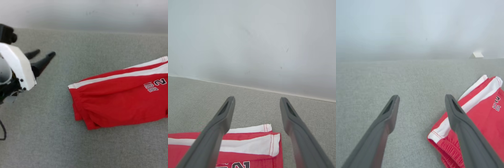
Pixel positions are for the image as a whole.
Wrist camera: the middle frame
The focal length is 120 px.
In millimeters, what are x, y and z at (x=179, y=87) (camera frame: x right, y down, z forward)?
(-275, 15, 446)

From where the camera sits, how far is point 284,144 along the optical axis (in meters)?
0.215

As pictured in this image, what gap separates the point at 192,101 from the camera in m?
0.364

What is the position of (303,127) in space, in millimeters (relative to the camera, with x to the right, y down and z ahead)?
(33, 28, 72)

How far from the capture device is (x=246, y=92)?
1.127ft

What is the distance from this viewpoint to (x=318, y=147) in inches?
2.37

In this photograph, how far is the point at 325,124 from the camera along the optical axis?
0.226 meters

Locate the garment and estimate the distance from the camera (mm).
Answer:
(254, 144), 223 mm

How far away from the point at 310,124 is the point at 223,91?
0.257 meters

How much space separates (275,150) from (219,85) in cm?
26.7

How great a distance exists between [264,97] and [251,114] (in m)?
0.059

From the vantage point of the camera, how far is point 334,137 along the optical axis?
8.08 inches

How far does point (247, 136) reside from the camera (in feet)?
0.784

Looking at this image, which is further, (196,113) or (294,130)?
(196,113)

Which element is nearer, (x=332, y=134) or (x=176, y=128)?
(x=332, y=134)

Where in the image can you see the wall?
(258, 35)

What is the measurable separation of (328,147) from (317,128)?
0.122ft

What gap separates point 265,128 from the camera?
24.4cm
